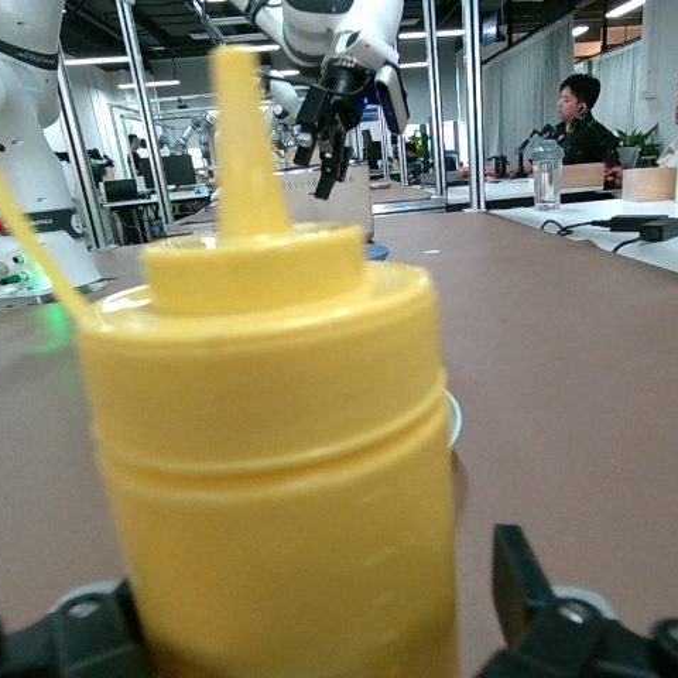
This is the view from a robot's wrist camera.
Question: gripper cam: up or down to line up with the yellow bottle near (264, 382)?
Answer: up

Question: How far left or right of the fingertips is the yellow bottle near (264, 382) in cm? Number only. Positive means right.
Answer: -0.7

